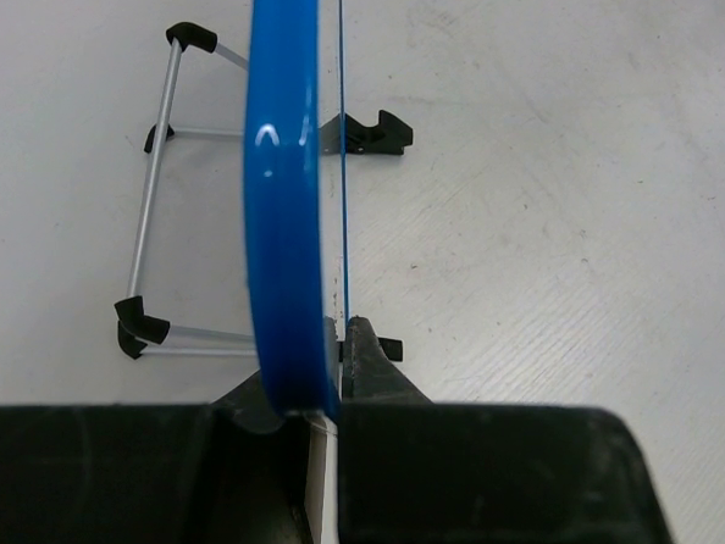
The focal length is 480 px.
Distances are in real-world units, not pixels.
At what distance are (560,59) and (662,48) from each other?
0.09 meters

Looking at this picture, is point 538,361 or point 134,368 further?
point 538,361

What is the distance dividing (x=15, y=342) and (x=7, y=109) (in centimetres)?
16.1

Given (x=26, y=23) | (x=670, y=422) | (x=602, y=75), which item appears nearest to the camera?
(x=670, y=422)

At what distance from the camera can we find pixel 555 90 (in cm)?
37.1

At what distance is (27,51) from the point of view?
333 millimetres

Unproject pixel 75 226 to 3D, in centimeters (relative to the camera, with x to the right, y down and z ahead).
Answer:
(-18.6, -3.0, 30.6)

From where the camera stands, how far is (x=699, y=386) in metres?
0.32

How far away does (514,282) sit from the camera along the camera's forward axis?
32.8cm

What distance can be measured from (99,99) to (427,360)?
0.29 meters

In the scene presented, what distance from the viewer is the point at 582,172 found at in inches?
13.97

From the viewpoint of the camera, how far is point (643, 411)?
31.5cm

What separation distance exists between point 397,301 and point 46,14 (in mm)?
326

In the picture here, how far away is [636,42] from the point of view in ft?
1.28

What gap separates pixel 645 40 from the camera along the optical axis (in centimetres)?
39.2

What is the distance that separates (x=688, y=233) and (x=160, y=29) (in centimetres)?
41.7

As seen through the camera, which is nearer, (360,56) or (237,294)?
(237,294)

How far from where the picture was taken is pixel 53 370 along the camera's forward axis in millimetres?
284

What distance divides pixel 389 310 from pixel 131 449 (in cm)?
28.4

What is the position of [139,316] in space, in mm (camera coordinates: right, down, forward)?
(-92, 18, 197)

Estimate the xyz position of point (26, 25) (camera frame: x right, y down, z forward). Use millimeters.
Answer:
(-240, -177, 337)

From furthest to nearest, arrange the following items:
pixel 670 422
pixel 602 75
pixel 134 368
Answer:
pixel 602 75
pixel 670 422
pixel 134 368

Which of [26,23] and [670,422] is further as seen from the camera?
[26,23]
